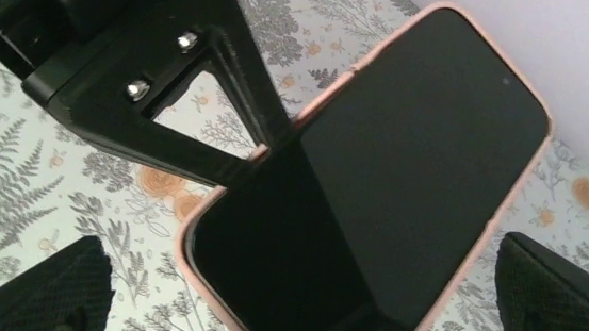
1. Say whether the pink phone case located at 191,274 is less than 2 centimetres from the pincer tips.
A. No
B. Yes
A.
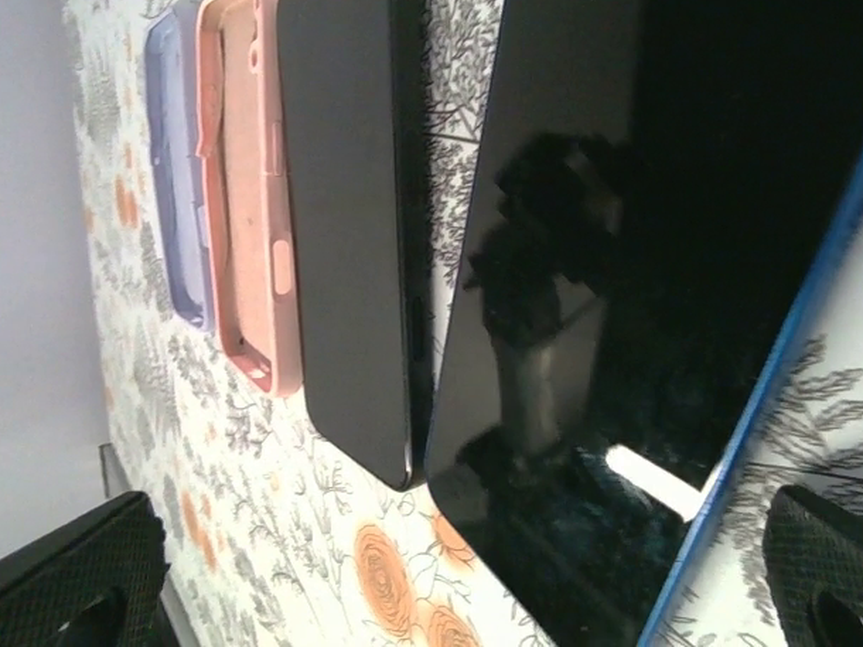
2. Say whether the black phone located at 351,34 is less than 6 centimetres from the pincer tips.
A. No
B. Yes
A.
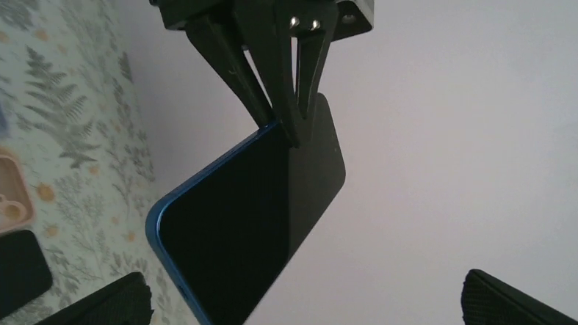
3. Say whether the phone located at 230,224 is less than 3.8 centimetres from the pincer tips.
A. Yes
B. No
B.
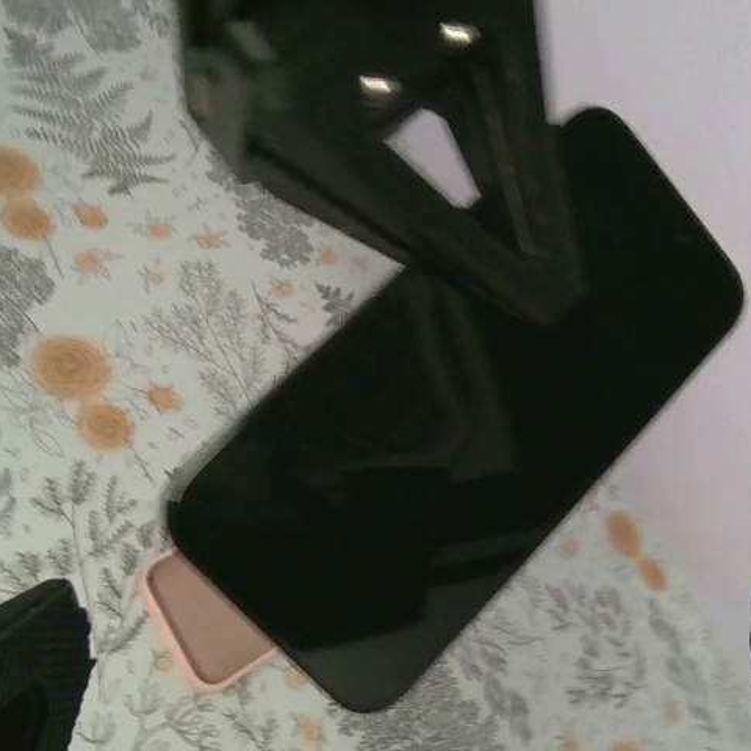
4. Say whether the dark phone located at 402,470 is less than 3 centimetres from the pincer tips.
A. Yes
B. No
B.
